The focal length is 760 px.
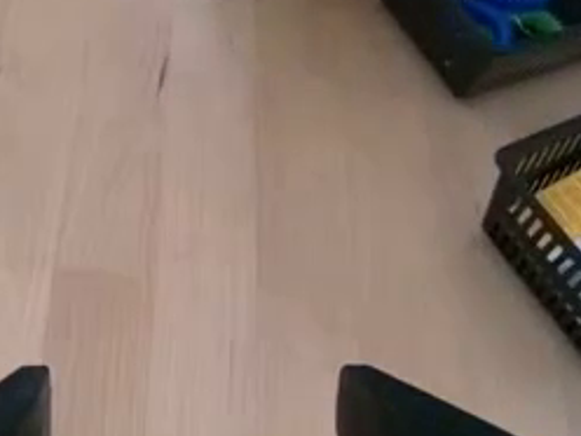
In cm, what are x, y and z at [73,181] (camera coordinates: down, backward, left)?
(-1.8, -36.3, 10.6)

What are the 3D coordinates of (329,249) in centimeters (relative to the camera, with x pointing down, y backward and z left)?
(1.5, -37.8, -1.7)

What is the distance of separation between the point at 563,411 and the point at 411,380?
0.07 metres

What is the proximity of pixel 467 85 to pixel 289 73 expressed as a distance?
9.4 cm

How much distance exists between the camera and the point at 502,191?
1.235 feet

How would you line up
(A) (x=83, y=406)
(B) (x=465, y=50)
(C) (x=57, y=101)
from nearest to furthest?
(A) (x=83, y=406), (C) (x=57, y=101), (B) (x=465, y=50)

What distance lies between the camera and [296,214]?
1.260 feet

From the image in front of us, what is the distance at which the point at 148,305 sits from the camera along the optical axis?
0.34m

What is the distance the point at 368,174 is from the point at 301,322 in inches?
3.73

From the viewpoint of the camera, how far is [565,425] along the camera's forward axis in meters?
0.36

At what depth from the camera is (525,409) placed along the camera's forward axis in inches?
14.11

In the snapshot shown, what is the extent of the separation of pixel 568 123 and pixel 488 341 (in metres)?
0.11

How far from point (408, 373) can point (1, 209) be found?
0.20 m

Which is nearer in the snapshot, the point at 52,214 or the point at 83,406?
the point at 83,406

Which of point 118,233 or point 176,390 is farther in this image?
point 118,233

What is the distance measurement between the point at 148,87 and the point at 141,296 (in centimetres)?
12.4

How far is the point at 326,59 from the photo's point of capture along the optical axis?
1.464ft

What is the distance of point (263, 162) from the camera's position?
39.6 centimetres

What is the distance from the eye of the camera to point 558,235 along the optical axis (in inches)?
13.91

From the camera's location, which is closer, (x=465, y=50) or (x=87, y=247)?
(x=87, y=247)

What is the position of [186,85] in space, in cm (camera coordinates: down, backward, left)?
(-7.1, -41.2, 5.7)

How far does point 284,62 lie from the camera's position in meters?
0.44

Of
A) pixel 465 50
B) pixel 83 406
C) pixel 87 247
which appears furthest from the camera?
pixel 465 50
